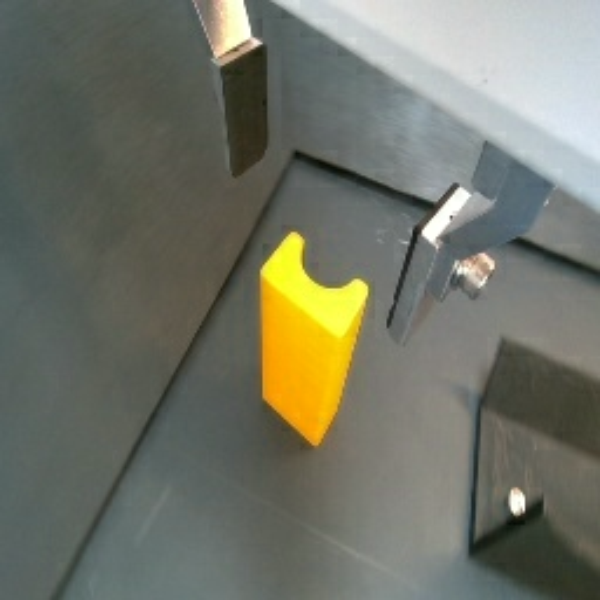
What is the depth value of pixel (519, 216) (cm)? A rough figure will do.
9
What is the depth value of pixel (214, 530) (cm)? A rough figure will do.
22
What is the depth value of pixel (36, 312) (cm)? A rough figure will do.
20
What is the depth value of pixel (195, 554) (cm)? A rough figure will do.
21
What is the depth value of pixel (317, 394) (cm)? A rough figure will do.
21
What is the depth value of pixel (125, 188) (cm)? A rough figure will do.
24
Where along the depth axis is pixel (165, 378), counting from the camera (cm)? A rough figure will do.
25
